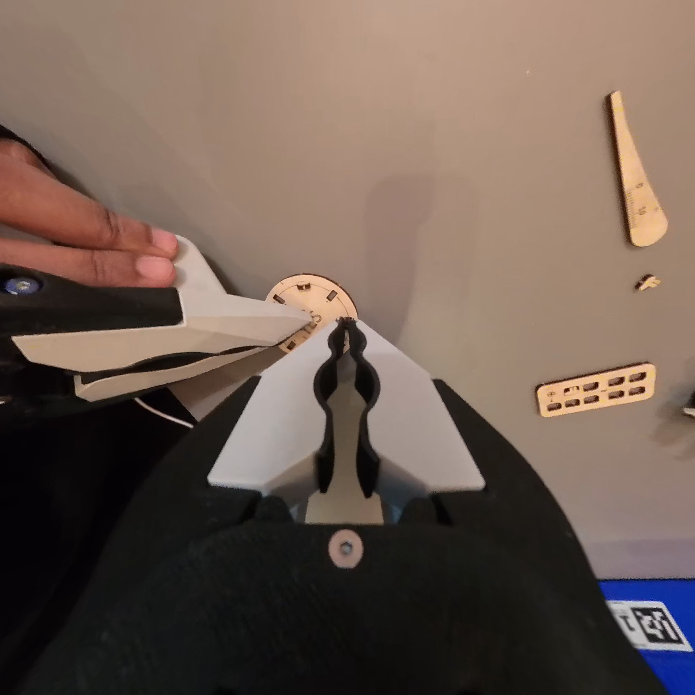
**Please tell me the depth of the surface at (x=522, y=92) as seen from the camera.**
It's roughly 10.3 centimetres from the lens.

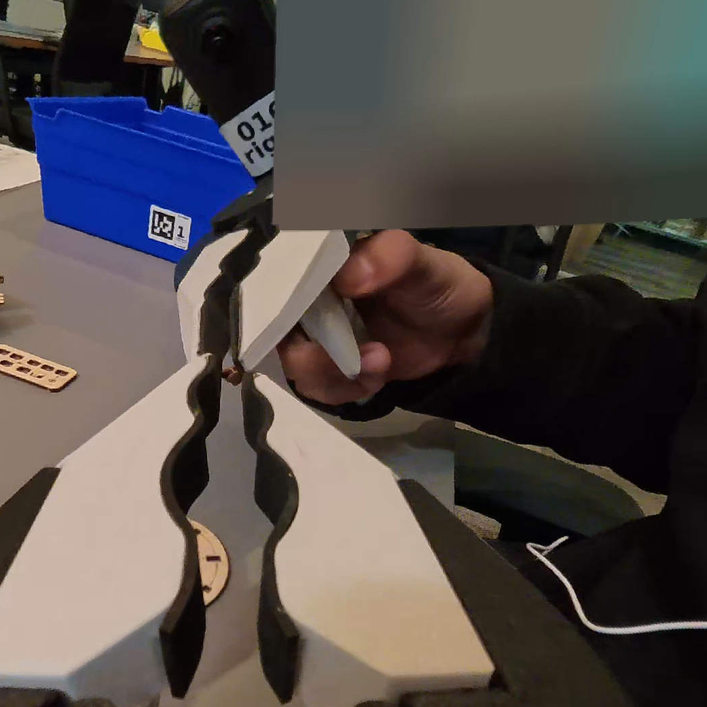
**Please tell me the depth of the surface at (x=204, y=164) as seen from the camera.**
It's roughly 45.5 centimetres from the lens.

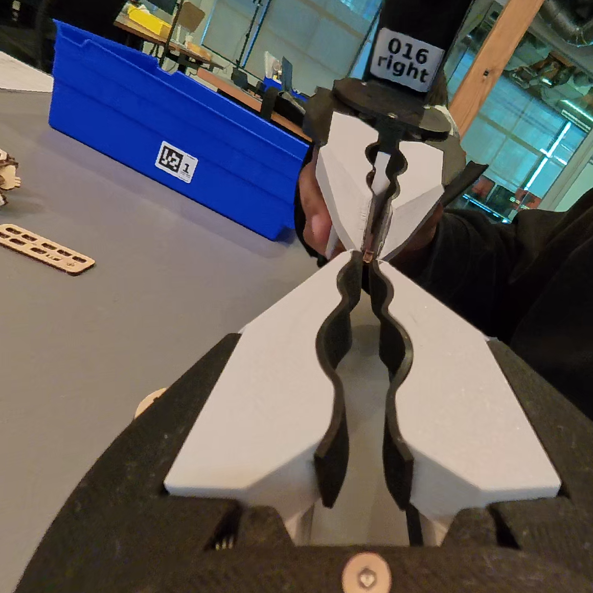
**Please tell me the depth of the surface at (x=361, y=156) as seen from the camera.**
It's roughly 18.9 centimetres from the lens.

